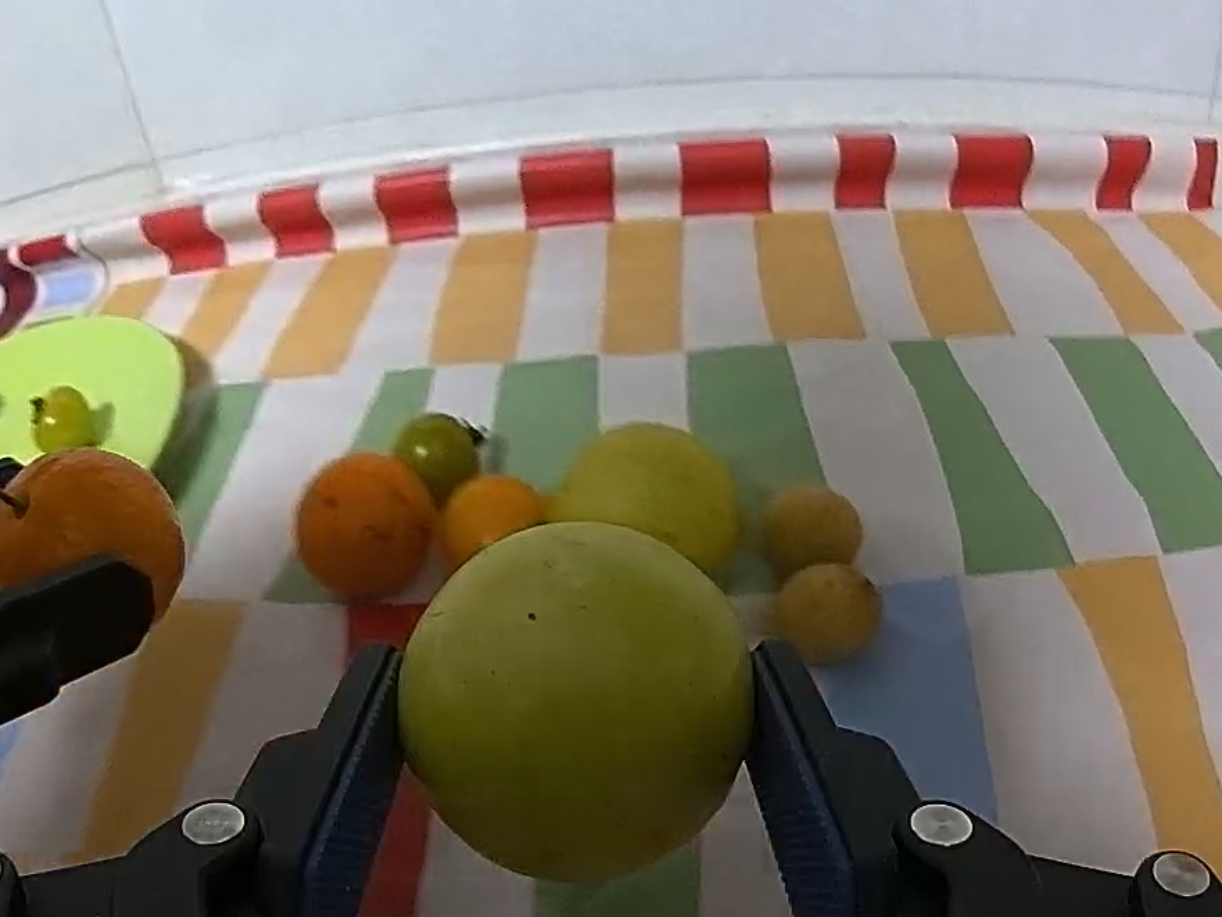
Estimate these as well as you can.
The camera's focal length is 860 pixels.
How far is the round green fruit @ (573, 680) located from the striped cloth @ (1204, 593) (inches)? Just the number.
8.6
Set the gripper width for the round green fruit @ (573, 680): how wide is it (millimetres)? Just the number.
44
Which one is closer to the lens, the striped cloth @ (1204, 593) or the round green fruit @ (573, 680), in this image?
round green fruit
